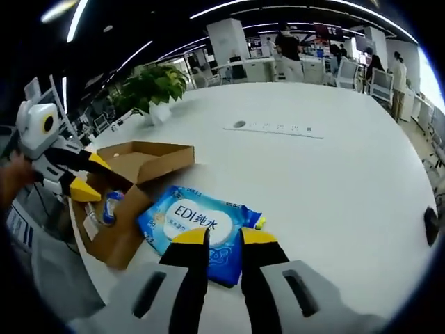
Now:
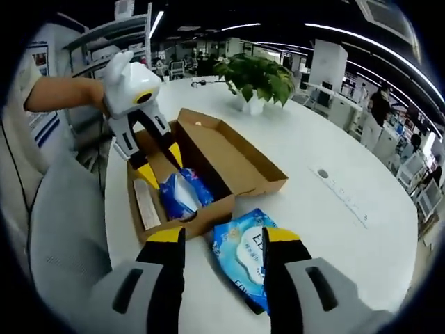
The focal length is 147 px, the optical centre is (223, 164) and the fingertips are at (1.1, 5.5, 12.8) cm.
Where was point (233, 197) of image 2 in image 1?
[136, 187]
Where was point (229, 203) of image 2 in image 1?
[137, 194]
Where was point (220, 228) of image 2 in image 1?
[142, 219]
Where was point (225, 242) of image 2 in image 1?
[155, 229]
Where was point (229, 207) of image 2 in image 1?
[141, 198]
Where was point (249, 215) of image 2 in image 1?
[166, 195]
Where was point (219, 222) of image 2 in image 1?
[138, 214]
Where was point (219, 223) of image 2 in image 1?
[138, 215]
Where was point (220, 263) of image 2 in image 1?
[156, 249]
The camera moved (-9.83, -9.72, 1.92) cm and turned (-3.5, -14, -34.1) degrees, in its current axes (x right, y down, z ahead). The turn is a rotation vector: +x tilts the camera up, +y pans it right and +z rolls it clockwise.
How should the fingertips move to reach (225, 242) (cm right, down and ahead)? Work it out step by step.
Match in image 1: (155, 229)
Lens distortion: too large to triangulate
Depth ≈ 20.8 cm
Right of the camera ≈ 0.4 cm
Down from the camera ≈ 12.3 cm
Offset = (right, down, depth) - fingertips = (0.4, 12.3, 20.8) - (1.1, 5.5, 12.8) = (-0.7, 6.8, 8.0) cm
Between the fingers? no
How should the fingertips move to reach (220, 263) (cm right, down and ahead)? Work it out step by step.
Match in image 1: (156, 249)
Lens distortion: too large to triangulate
Depth ≈ 18.2 cm
Right of the camera ≈ -0.4 cm
Down from the camera ≈ 14.7 cm
Offset = (right, down, depth) - fingertips = (-0.4, 14.7, 18.2) - (1.1, 5.5, 12.8) = (-1.5, 9.2, 5.4) cm
Between the fingers? no
